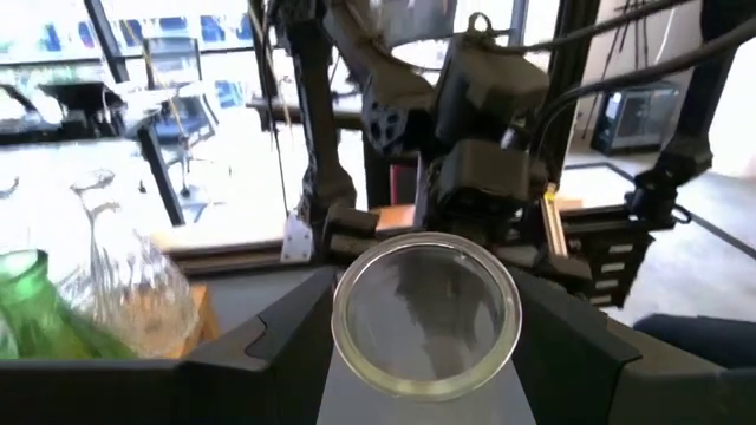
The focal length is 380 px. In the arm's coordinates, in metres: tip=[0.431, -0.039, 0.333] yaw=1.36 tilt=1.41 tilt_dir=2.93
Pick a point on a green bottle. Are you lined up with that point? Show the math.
Green bottle: pixel (56, 335)
Spot straight below the gripper: (416, 283)
Error right in the picture ~ -0.200 m
Error up in the picture ~ 0.070 m (measured parallel to the ground, though from here the point appears below the landing spot)
Picture right, in the arm's axes = (cos(yaw), sin(yaw)) = (cos(1.36), sin(1.36)) = (0.209, 0.978)
Picture up, in the arm's axes = (-sin(yaw), cos(yaw)) = (-0.978, 0.209)
Move = error right * picture right + error up * picture up = -0.200 * (0.209, 0.978) + 0.070 * (-0.978, 0.209) = (-0.110, -0.181) m
Goal = tip + move = (0.431, -0.039) + (-0.110, -0.181) = (0.321, -0.220) m
Length of the move = sqrt((-0.110)**2 + (-0.181)**2) = 0.212 m
Lined up (within 0.02 m)? 0.212 >= 0.02, so no
